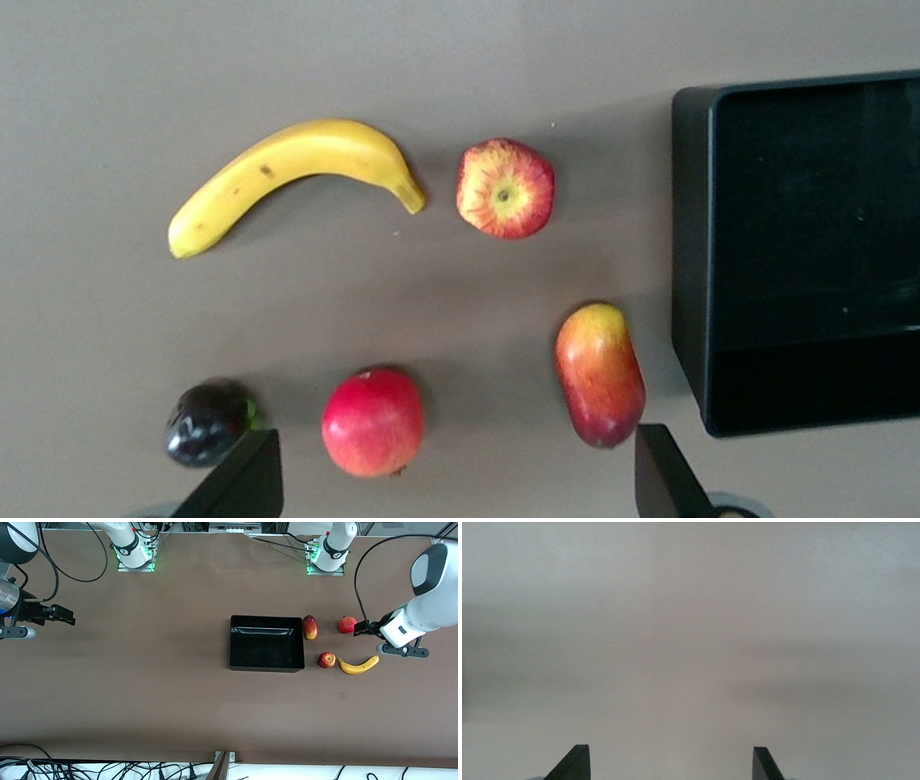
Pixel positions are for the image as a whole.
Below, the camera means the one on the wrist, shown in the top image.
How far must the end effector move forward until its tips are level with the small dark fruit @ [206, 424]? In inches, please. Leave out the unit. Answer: 11.1
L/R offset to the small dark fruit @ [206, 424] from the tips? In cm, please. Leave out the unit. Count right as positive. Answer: -21.5
